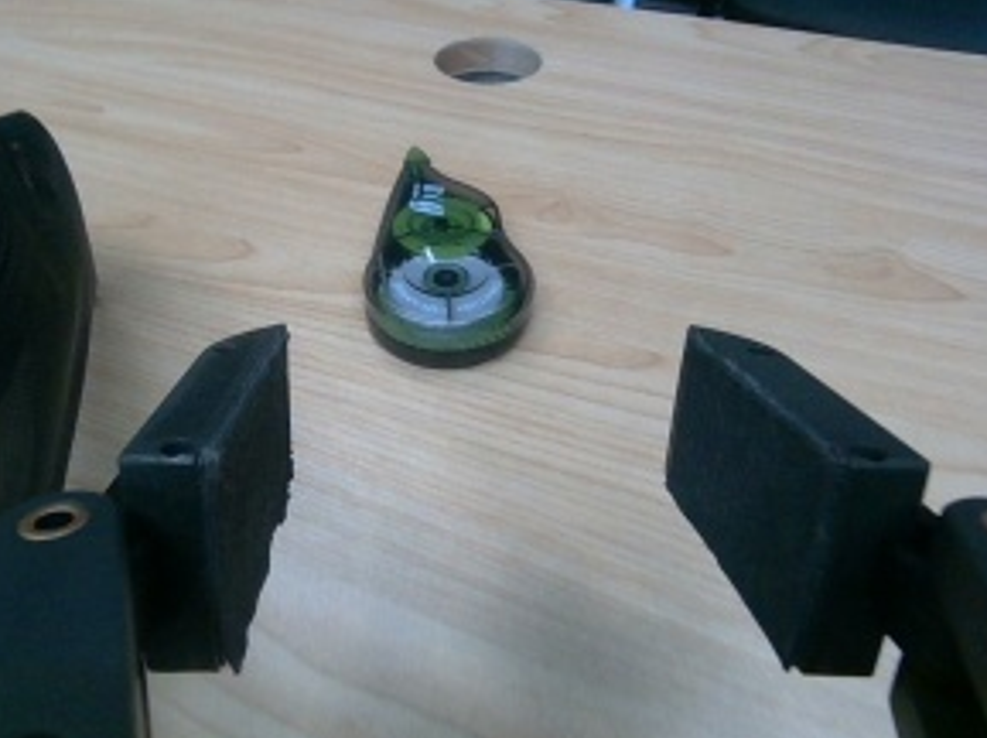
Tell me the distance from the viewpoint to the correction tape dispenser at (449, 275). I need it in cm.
Estimated at 21.5 centimetres.

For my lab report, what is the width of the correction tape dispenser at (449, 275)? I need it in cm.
5.0 centimetres, roughly.

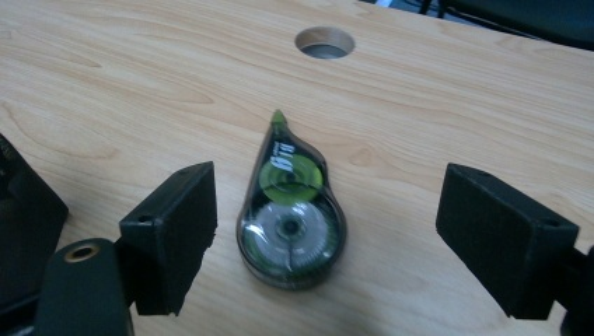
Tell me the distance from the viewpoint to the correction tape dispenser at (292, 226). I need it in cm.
Estimated at 13.5 centimetres.

